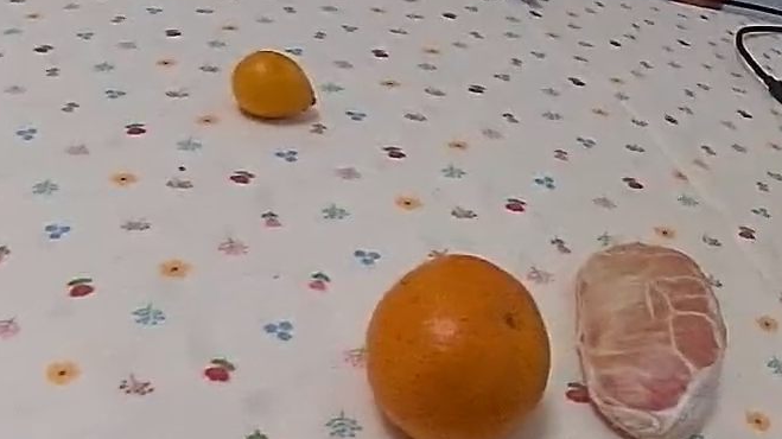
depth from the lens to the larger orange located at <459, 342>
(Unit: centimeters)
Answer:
18.0 centimeters
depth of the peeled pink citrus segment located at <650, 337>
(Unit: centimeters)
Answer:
22.0 centimeters
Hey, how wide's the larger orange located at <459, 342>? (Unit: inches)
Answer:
1.6 inches
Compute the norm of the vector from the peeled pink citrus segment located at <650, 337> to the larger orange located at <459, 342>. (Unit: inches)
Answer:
2.5 inches
